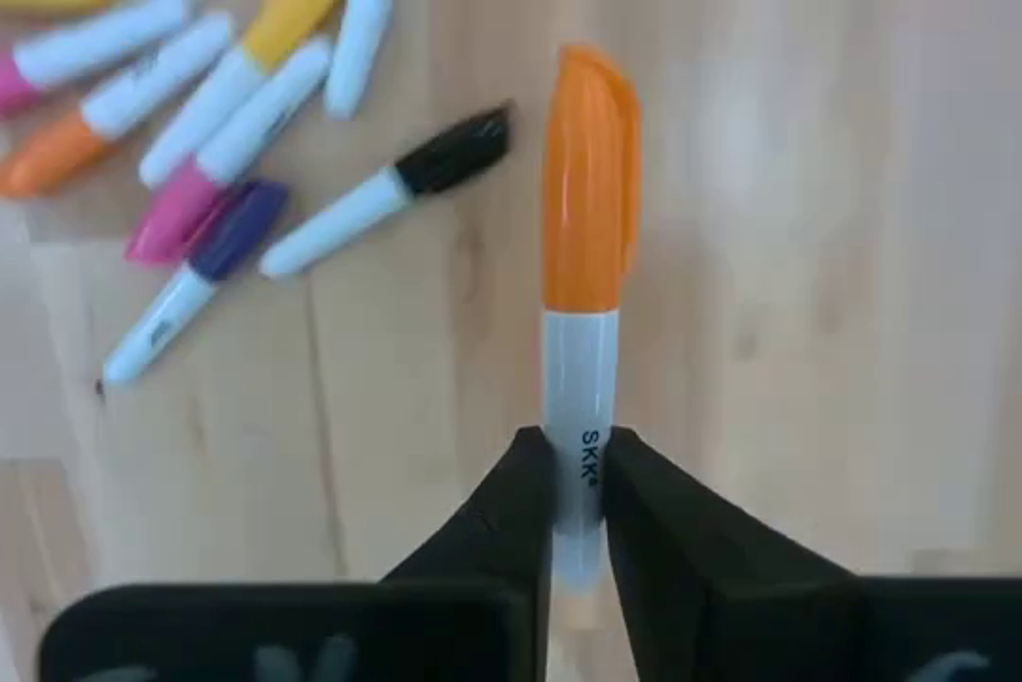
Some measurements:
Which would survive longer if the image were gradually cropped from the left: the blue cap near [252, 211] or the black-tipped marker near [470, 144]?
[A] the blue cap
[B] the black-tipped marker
B
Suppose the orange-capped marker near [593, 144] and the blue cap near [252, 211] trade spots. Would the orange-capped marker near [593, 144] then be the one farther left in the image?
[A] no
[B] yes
B
